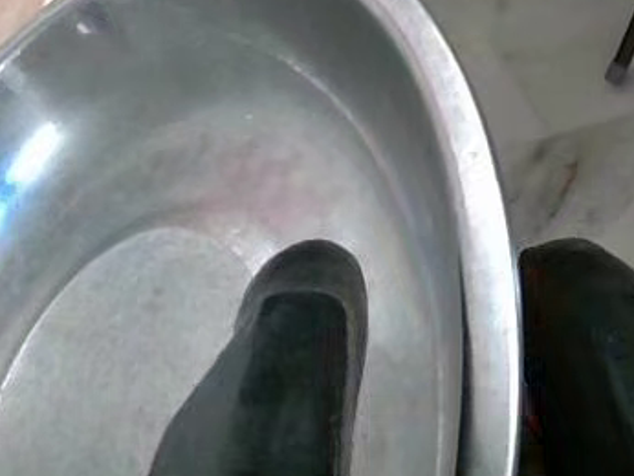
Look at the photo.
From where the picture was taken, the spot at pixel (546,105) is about 1028 mm away.
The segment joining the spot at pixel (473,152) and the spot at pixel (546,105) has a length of 1005 mm.
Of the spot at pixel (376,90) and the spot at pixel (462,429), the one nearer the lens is the spot at pixel (462,429).
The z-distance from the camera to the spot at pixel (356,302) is 93 mm.
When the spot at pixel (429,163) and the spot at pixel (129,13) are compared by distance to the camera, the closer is the spot at pixel (429,163).
